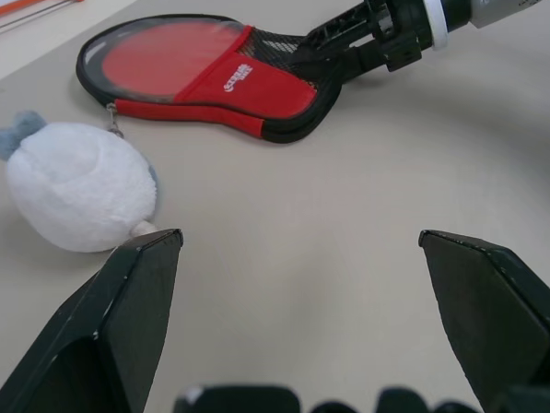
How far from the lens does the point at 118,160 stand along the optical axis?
20.9 cm

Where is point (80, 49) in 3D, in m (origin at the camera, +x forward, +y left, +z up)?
(0.378, 0.204, 0.166)

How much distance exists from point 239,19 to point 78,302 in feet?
1.423

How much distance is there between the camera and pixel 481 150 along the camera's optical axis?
266mm

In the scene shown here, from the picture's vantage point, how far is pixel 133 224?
0.700 feet

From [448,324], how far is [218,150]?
0.223m

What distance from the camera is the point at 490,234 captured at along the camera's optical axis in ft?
0.722

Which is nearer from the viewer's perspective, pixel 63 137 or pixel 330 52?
pixel 63 137

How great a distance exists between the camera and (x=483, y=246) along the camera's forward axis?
0.258 ft

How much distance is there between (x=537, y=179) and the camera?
24.6 cm

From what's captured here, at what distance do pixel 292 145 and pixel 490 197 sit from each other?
0.141m

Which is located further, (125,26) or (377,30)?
(125,26)

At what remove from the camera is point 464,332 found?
8.0 cm

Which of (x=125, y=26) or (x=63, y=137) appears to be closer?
(x=63, y=137)

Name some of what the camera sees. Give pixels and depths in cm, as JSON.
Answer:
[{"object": "case", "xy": [219, 81], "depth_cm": 31.9}]

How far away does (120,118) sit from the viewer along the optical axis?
12.45 inches

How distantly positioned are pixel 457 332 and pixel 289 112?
226mm

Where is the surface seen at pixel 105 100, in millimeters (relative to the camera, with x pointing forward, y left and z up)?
(321, 151, 94)
